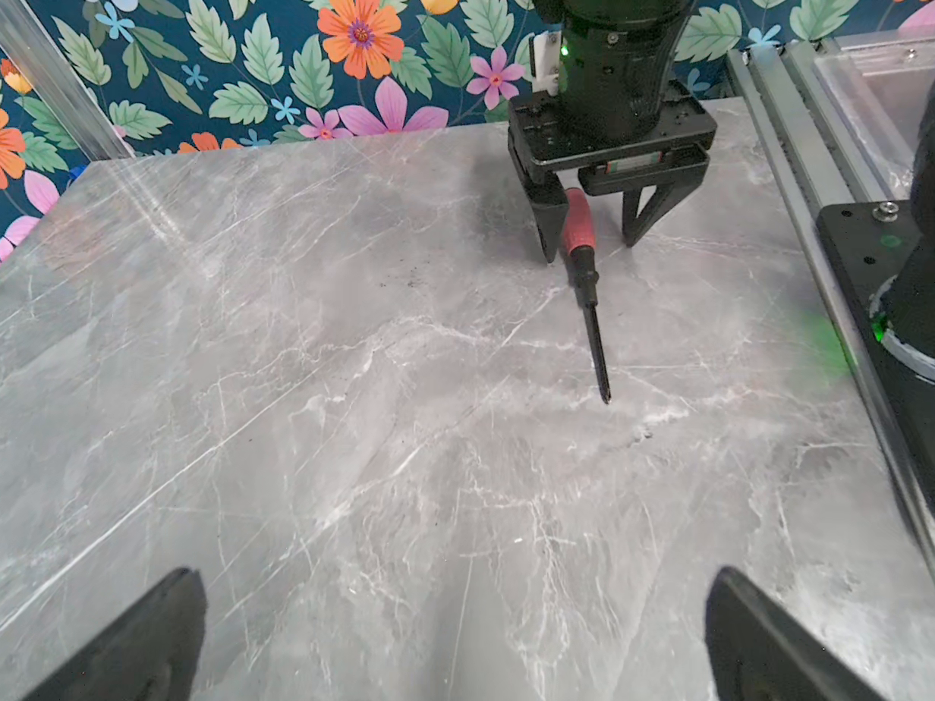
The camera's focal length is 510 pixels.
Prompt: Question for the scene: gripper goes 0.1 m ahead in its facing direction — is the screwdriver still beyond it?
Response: yep

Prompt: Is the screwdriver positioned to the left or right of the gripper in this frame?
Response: right

